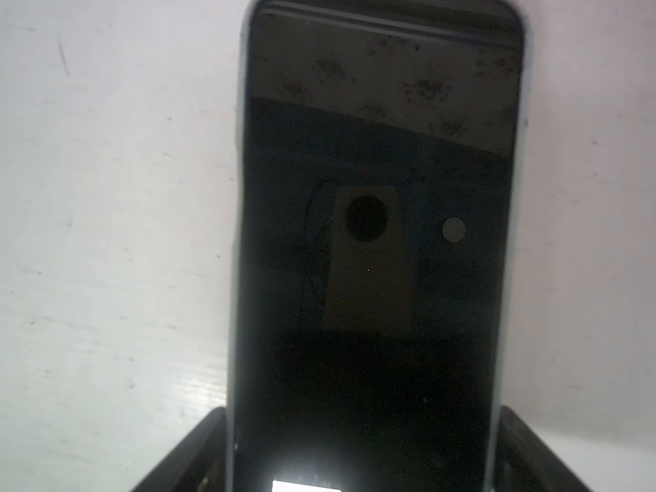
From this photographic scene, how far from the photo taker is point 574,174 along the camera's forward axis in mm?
85

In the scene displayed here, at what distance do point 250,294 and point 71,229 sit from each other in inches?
2.68

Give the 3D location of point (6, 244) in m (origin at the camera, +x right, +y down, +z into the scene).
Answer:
(-0.106, -0.001, 0.117)

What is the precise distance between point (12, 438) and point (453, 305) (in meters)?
0.16

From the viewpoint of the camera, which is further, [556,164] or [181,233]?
[181,233]

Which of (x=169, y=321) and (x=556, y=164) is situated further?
(x=169, y=321)

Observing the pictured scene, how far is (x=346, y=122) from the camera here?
3.35 inches

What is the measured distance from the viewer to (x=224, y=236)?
0.10 metres

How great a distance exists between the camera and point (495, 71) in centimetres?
8.0

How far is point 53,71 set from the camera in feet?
0.35

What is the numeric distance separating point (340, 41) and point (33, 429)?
163 mm

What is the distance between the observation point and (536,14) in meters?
0.08

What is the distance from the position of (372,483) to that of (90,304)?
0.10 m

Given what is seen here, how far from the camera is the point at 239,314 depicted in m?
0.09

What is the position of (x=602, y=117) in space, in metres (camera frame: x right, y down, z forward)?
(0.077, -0.034, 0.082)

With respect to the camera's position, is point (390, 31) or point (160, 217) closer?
point (390, 31)

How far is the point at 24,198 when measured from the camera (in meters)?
0.11
